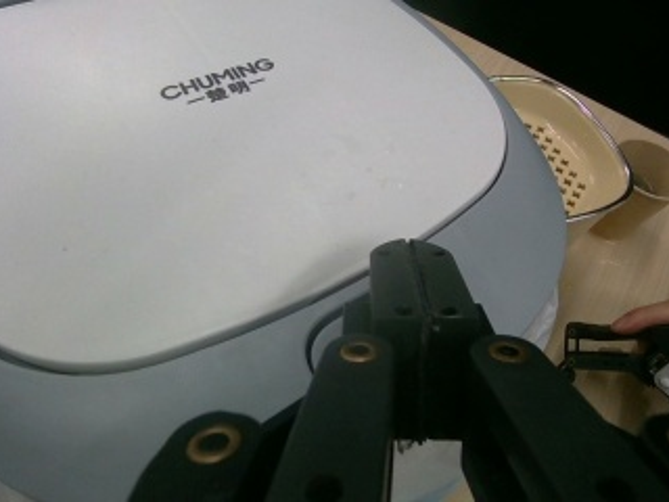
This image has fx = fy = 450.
Could you figure out which of the spot at pixel (57, 57) and the spot at pixel (13, 454) is farther away? Reply in plain English.
=> The spot at pixel (57, 57), I'd say.
How far away from the viewer does the spot at pixel (201, 377) sit? A rough figure will do. Reply in plain English.
=> Maybe 101 millimeters.
Estimate the real-world distance between the spot at pixel (210, 170) and the spot at pixel (352, 381). A rough figure will do. Reply in plain English.
=> Roughly 83 millimeters in a straight line.
Could you check which is nearer to the camera, the spot at pixel (251, 289) or the spot at pixel (352, 381)? Reply in plain English.
=> It's the spot at pixel (352, 381).
Which one's nearer, the spot at pixel (210, 170) or the spot at pixel (136, 176)? Reply in plain English.
=> The spot at pixel (136, 176), I think.
